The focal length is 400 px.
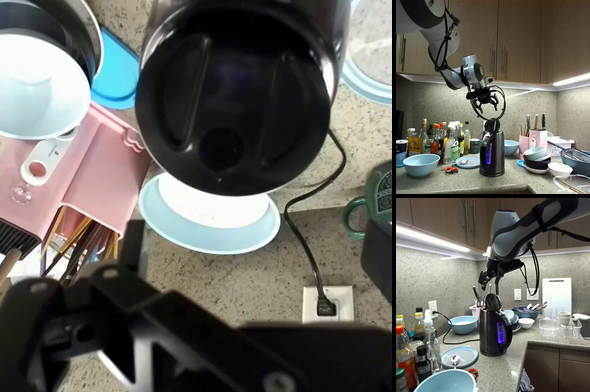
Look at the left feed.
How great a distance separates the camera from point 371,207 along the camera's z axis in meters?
0.571

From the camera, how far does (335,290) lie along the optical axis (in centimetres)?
61.0

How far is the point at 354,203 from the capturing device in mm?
624

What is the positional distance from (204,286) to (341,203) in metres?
0.273

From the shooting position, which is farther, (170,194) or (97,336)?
(170,194)

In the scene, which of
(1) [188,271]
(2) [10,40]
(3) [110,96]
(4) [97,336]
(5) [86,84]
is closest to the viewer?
(4) [97,336]

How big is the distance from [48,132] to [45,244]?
164 millimetres

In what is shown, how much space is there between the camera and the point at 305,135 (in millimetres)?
236

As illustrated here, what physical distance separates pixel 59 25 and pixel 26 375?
0.439 m

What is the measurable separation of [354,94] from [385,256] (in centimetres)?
41.7

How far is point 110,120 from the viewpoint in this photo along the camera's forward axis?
0.608 m

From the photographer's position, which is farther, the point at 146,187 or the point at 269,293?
the point at 269,293

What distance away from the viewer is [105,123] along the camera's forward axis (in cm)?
60.8

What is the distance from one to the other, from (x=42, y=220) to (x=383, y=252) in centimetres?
42.4

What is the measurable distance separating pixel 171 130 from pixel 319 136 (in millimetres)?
86

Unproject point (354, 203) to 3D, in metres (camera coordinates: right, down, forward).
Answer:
(0.242, 0.011, 0.625)

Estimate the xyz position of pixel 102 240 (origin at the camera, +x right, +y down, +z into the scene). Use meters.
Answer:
(-0.137, 0.065, 0.583)

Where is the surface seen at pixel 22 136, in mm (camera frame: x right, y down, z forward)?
(-218, -75, 498)

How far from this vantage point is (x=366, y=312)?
0.580 metres

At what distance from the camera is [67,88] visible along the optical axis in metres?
0.500

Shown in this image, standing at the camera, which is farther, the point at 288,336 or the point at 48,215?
the point at 48,215

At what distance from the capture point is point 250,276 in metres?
0.686

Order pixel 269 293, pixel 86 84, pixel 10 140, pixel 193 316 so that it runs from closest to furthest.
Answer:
pixel 193 316 < pixel 86 84 < pixel 10 140 < pixel 269 293
